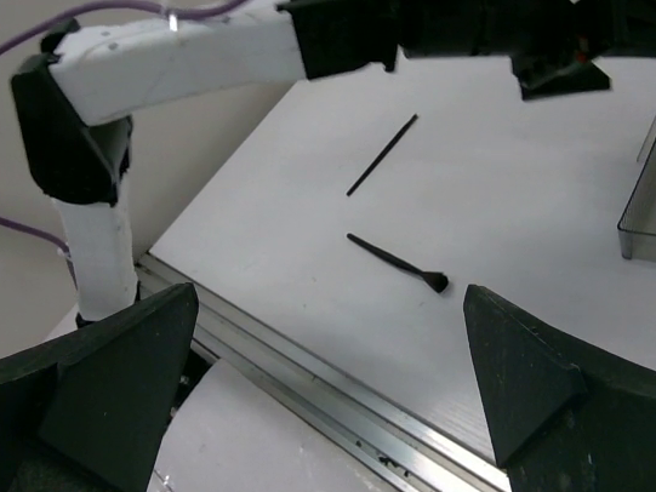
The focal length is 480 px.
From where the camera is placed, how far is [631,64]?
0.593 meters

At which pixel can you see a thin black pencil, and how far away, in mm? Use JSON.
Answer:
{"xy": [381, 155], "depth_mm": 725}

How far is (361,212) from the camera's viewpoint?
0.675m

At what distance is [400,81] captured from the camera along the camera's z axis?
82.4cm

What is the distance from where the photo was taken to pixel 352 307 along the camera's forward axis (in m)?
0.586

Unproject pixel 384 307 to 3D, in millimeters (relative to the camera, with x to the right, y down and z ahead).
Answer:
(67, 72, 562)

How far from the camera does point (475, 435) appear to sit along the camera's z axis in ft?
1.415

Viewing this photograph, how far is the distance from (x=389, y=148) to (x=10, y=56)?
0.588 meters

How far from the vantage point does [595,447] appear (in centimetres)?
7.0

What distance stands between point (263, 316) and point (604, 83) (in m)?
0.479

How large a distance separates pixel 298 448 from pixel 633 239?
39.5 centimetres

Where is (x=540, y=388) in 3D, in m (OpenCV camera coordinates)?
(0.041, 0.027, 0.090)

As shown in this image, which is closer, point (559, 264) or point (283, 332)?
point (559, 264)

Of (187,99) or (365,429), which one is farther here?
(187,99)

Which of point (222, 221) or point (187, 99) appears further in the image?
point (187, 99)

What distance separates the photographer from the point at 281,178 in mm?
821

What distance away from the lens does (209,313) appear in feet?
2.323

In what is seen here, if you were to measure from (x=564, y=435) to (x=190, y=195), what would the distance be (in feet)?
3.148
